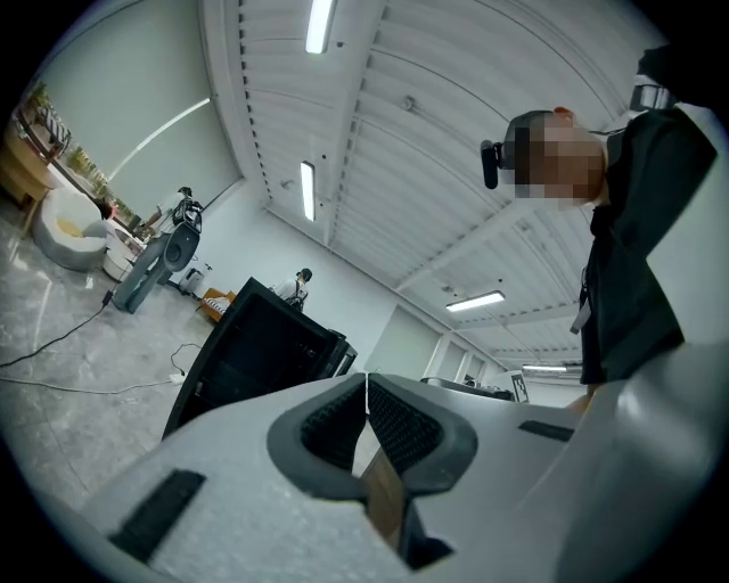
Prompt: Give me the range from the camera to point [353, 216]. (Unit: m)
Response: 2.765

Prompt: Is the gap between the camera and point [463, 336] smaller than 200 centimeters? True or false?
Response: False

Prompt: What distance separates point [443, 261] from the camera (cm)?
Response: 232.3

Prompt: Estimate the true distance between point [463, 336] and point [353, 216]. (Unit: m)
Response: 3.946

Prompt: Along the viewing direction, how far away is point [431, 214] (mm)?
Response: 1974

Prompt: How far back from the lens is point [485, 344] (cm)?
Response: 405.6

